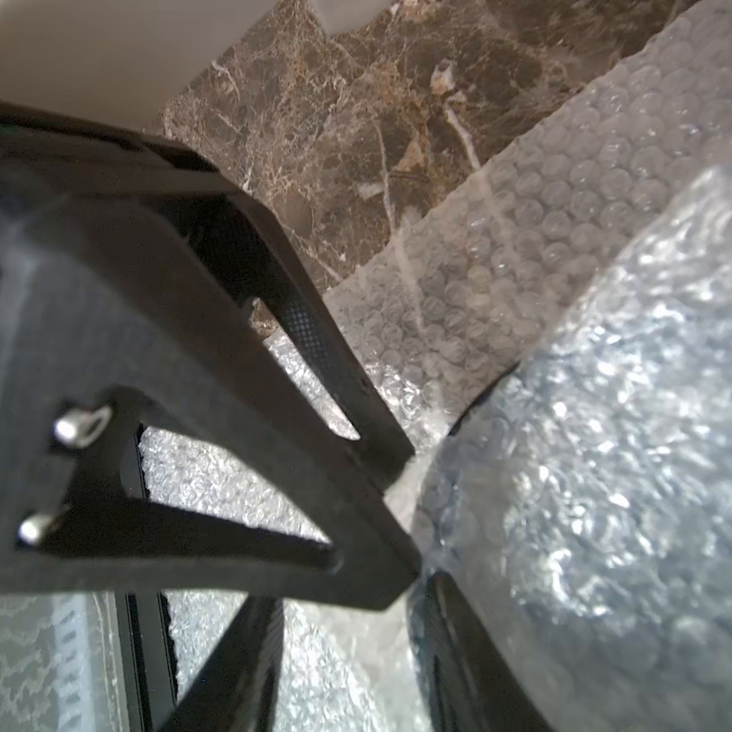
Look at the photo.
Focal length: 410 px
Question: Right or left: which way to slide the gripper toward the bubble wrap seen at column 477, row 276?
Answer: right

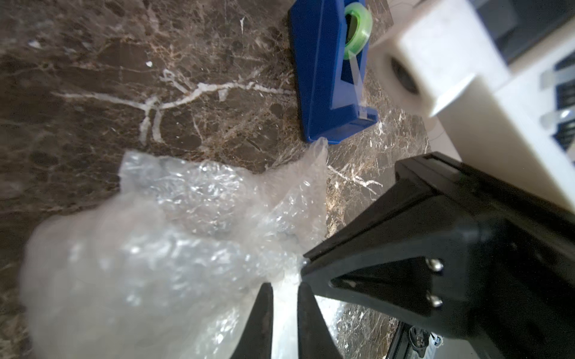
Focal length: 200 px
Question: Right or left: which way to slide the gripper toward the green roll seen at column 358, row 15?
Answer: right

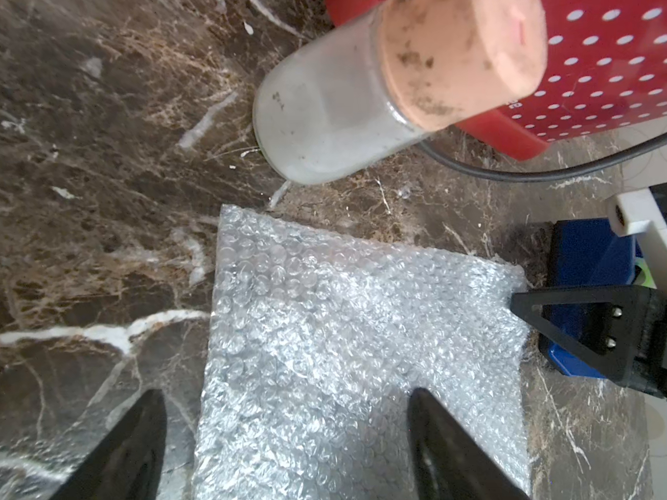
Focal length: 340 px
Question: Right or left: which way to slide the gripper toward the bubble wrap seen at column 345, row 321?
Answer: right

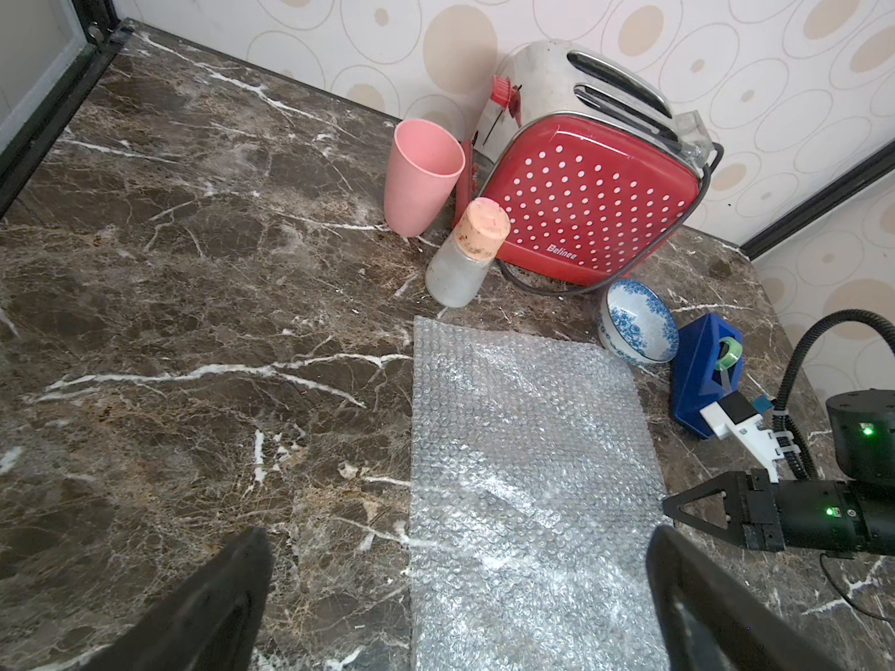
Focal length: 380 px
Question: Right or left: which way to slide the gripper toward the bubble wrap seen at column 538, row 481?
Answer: right

